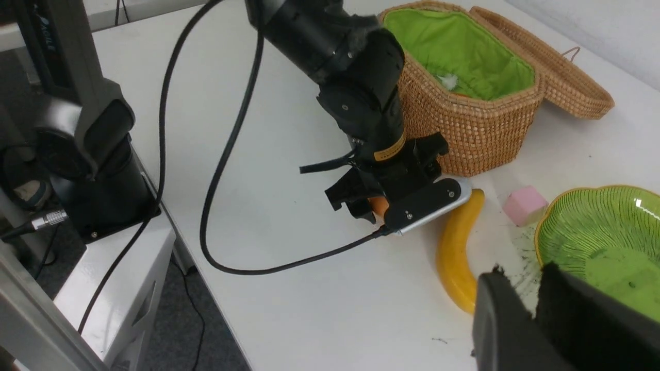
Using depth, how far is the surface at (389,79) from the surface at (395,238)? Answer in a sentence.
The real-world distance between the surface at (389,79) and the surface at (395,238) is approximately 23.8 centimeters.

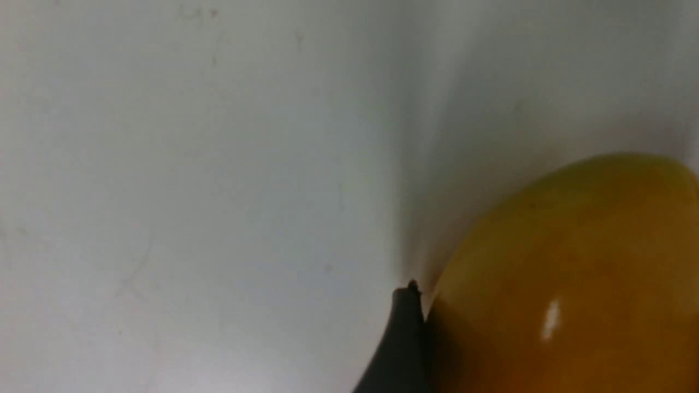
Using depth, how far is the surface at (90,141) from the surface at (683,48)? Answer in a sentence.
The real-world distance between the surface at (90,141) and the surface at (683,48) is approximately 14.1 centimeters.

